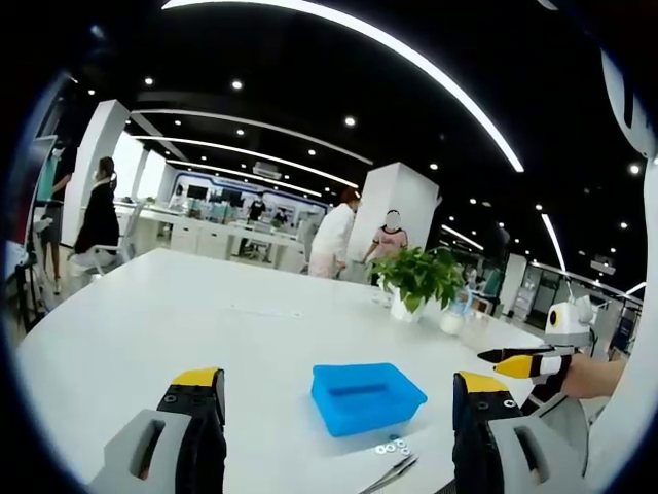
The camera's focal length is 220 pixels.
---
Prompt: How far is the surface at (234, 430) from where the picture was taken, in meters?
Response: 0.20

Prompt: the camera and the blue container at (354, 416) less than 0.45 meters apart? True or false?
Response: true

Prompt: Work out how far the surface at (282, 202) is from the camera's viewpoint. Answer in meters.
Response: 5.07

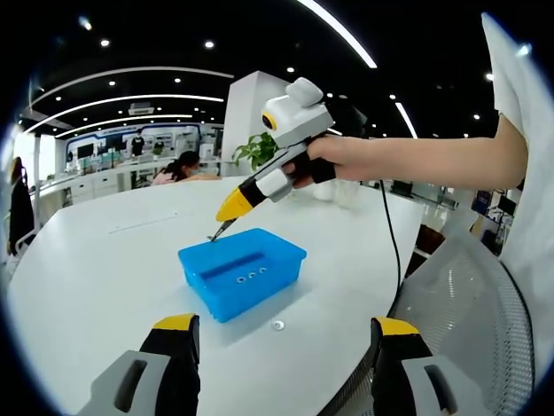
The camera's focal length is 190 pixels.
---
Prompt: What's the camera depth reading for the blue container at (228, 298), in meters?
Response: 0.19

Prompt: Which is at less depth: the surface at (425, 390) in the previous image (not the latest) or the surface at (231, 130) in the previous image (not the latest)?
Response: surface at (425, 390) in the previous image (not the latest)

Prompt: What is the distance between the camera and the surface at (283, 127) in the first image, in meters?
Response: 3.08

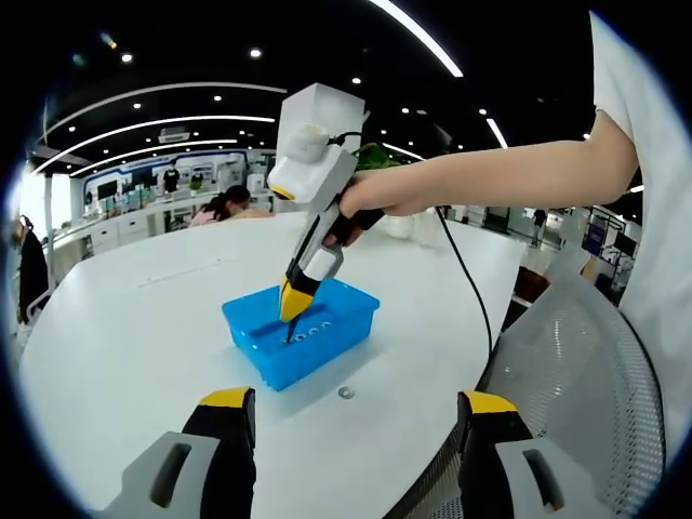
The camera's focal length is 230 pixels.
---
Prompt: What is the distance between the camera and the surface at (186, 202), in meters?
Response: 2.10

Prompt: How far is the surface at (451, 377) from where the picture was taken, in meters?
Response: 0.24

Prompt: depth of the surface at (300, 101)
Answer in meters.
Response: 2.49

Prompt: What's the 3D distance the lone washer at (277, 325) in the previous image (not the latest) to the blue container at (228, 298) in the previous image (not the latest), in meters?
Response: 0.07

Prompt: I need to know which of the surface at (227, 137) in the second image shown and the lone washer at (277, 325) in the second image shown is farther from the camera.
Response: surface at (227, 137) in the second image shown

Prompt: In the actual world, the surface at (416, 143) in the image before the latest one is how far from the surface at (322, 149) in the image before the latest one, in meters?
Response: 0.12

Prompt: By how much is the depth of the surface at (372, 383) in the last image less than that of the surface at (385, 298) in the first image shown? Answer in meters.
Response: 0.92

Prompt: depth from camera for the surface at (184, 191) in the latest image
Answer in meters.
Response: 3.01

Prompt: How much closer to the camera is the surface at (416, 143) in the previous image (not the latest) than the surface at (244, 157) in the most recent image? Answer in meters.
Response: 3.93

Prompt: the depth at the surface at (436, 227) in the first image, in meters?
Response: 4.00

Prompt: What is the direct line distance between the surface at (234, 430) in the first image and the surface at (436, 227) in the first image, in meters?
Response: 4.43

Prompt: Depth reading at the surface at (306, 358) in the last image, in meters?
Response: 0.22

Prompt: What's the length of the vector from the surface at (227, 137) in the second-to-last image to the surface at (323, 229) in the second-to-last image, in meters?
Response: 3.39

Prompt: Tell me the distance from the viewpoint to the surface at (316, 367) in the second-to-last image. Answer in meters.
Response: 0.14

